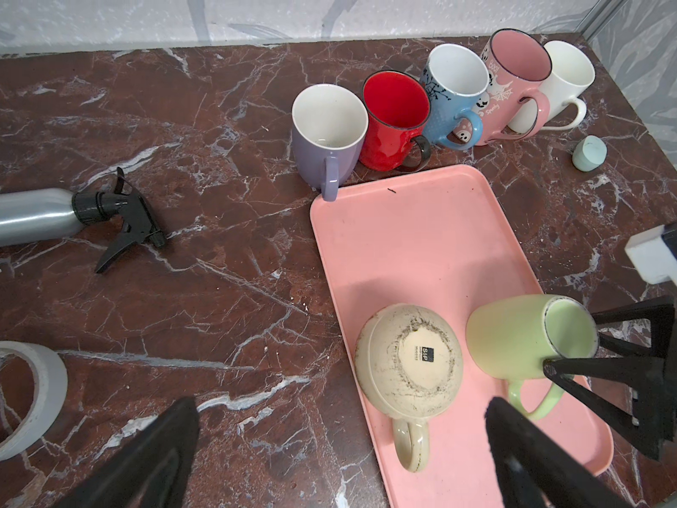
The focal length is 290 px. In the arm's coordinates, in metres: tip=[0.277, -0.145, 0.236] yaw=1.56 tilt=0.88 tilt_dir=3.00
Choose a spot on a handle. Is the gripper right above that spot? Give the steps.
Handle: pixel (410, 432)
Spot straight below the gripper: (308, 394)
Gap right in the picture: about 0.086 m
Gap up in the picture: about -0.027 m
Picture right, in the arm's axes = (cos(yaw), sin(yaw)) = (cos(1.56), sin(1.56)) = (0.011, 1.000)
Picture up, in the arm's axes = (-sin(yaw), cos(yaw)) = (-1.000, 0.011)
Move = gap right * picture right + gap up * picture up = 0.086 * (0.011, 1.000) + (-0.027) * (-1.000, 0.011) = (0.028, 0.086) m
Target = tip + move = (0.277, -0.145) + (0.028, 0.086) = (0.305, -0.059) m
Length of the move = sqrt(0.028^2 + 0.086^2) = 0.090 m
Lined up (within 0.02 m)? 0.090 >= 0.02, so no
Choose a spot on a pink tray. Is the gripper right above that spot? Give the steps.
Pink tray: pixel (421, 244)
Spot straight below the gripper: (308, 394)
Gap right in the picture: about 0.141 m
Gap up in the picture: about 0.169 m
Picture right, in the arm's axes = (cos(yaw), sin(yaw)) = (cos(1.56), sin(1.56)) = (0.011, 1.000)
Picture up, in the arm's axes = (-sin(yaw), cos(yaw)) = (-1.000, 0.011)
Move = gap right * picture right + gap up * picture up = 0.141 * (0.011, 1.000) + 0.169 * (-1.000, 0.011) = (-0.167, 0.143) m
Target = tip + move = (0.277, -0.145) + (-0.167, 0.143) = (0.110, -0.002) m
Length of the move = sqrt((-0.167)^2 + 0.143^2) = 0.220 m
Lined up (within 0.02 m)? 0.220 >= 0.02, so no
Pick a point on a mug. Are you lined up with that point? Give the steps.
Mug: pixel (328, 111)
Spot straight below the gripper: (308, 394)
Gap right in the picture: about 0.007 m
Gap up in the picture: about 0.300 m
Picture right, in the arm's axes = (cos(yaw), sin(yaw)) = (cos(1.56), sin(1.56)) = (0.011, 1.000)
Picture up, in the arm's axes = (-sin(yaw), cos(yaw)) = (-1.000, 0.011)
Move = gap right * picture right + gap up * picture up = 0.007 * (0.011, 1.000) + 0.300 * (-1.000, 0.011) = (-0.300, 0.010) m
Target = tip + move = (0.277, -0.145) + (-0.300, 0.010) = (-0.023, -0.135) m
Length of the move = sqrt((-0.300)^2 + 0.010^2) = 0.300 m
Lined up (within 0.02 m)? 0.300 >= 0.02, so no
